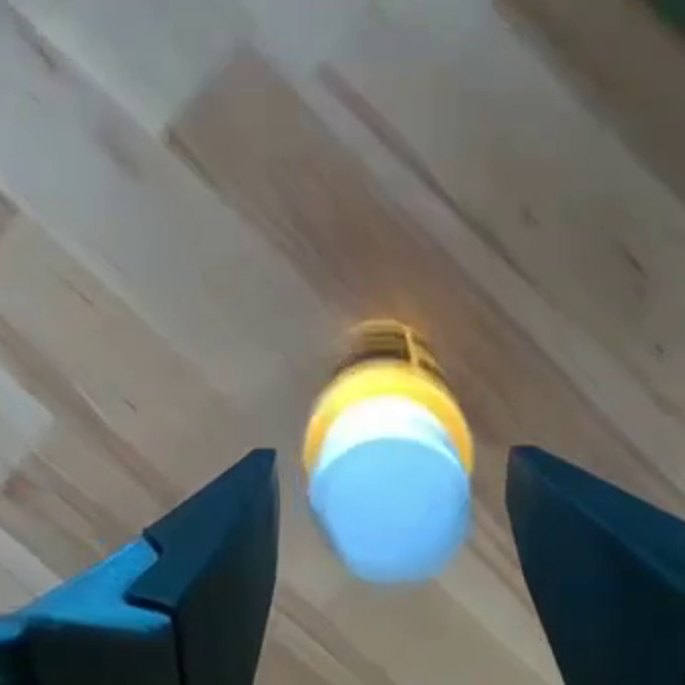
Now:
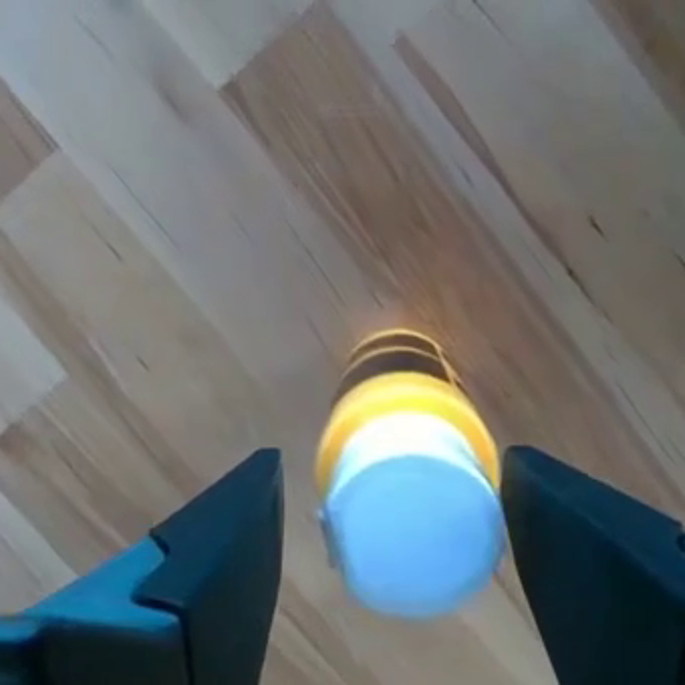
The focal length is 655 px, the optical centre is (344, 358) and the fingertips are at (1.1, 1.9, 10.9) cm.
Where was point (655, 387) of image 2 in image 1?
[609, 363]
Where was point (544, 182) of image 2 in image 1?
[477, 183]
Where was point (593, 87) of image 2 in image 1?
[510, 90]
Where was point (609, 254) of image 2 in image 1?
[548, 245]
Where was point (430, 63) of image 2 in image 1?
[353, 88]
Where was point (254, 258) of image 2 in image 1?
[215, 290]
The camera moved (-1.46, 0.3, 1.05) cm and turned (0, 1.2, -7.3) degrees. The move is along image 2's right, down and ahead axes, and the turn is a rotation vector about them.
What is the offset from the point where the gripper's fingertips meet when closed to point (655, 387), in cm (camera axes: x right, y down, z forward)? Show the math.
In image 1: (609, 363)
Lens distortion: small
Without the rotation = (609, 363) rotated by (0, -1.2, 7.3) degrees = (590, 395)
Disparity in x = 590 - 655 = -65 px
Pixels from centre = 590 - 344 = 246 px
Depth = (focal length * move right - pixels from centre * move ahead) / disparity = (655 * (-1.46) - 246 * 1.05) / (-65) = (-956.3 - 258.3) / (-65) = -1214.6 / (-65) = 18.7 cm
Right of the camera = (x - centre x) * depth / focal length = (655 - 344) * 18.7 / 655 = 8.9 cm
Down from the camera = (y - centre y) * depth / focal length = (387 - 358) * 18.7 / 655 = 0.8 cm
Offset = (right, down, depth) - fingertips = (8.9, 0.8, 18.7) - (1.1, 1.9, 10.9) = (7.8, -1.1, 7.8) cm
Between the fingers? no
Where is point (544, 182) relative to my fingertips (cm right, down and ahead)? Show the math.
In image 1: (477, 183)
Lens distortion: small
Without the rotation = (477, 183) rotated by (0, -1.2, 7.3) degrees = (484, 201)
Disparity in x = 484 - 544 = -60 px
Pixels from centre = 484 - 344 = 140 px
Depth = (focal length * move right - pixels from centre * move ahead) / disparity = (655 * (-1.46) - 140 * 1.05) / (-60) = (-956.3 - 147) / (-60) = -1103.3 / (-60) = 18.4 cm
Right of the camera = (x - centre x) * depth / focal length = (544 - 344) * 18.4 / 655 = 5.6 cm
Down from the camera = (y - centre y) * depth / focal length = (182 - 358) * 18.4 / 655 = -4.9 cm
Offset = (right, down, depth) - fingertips = (5.6, -4.9, 18.4) - (1.1, 1.9, 10.9) = (4.5, -6.8, 7.5) cm
Between the fingers? no
